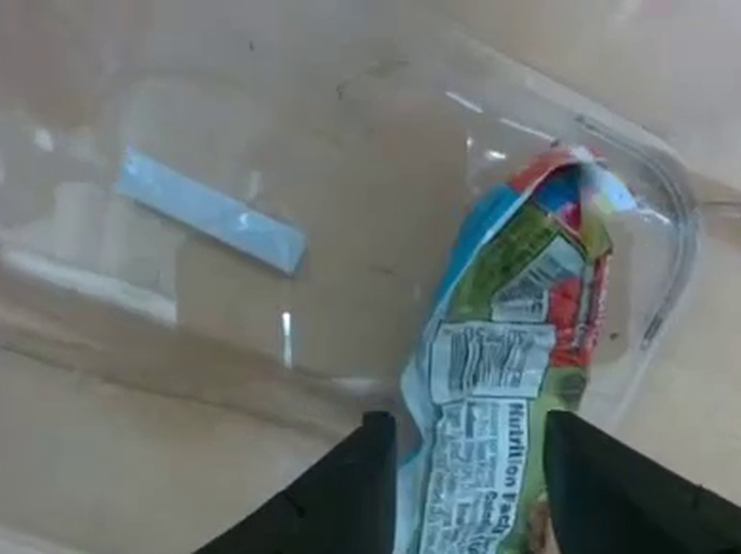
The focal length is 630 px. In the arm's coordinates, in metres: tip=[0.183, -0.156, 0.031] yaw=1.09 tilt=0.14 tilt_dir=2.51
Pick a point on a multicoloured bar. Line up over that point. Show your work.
Multicoloured bar: pixel (500, 457)
Where the gripper would land: (476, 415)
Error right in the picture ≈ 0.005 m
Error up in the picture ≈ -0.009 m
Picture right, in the arm's axes = (cos(yaw), sin(yaw)) = (cos(1.09), sin(1.09)) = (0.462, 0.887)
Picture up, in the arm's axes = (-sin(yaw), cos(yaw)) = (-0.887, 0.462)
Move = error right · picture right + error up · picture up = 0.005 · (0.462, 0.887) + (-0.009) · (-0.887, 0.462) = (0.010, 0.000) m
Goal = tip + move = (0.183, -0.156) + (0.010, 0.000) = (0.193, -0.156) m
Distance to move = √(0.010² + 0.000²) = 0.010 m
Already lined up (within 0.02 m)? 0.010 < 0.02, so yes
